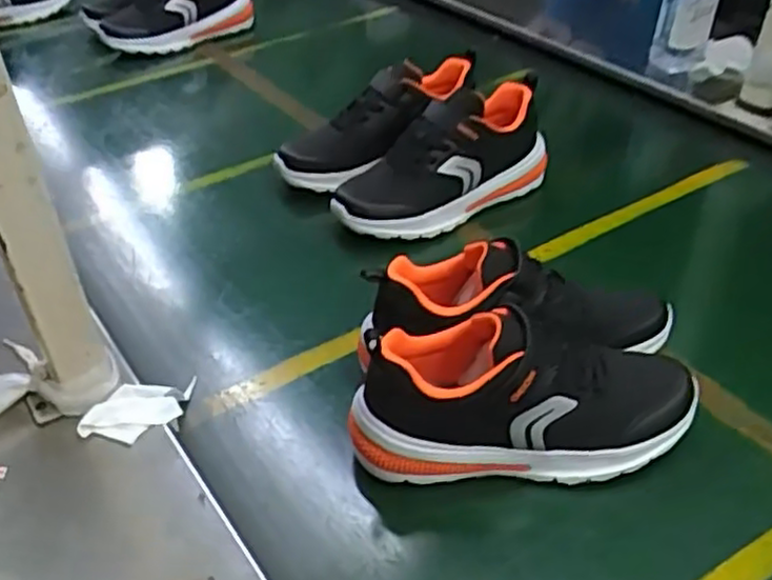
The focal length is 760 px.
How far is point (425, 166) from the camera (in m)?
0.775
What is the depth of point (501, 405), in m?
0.509
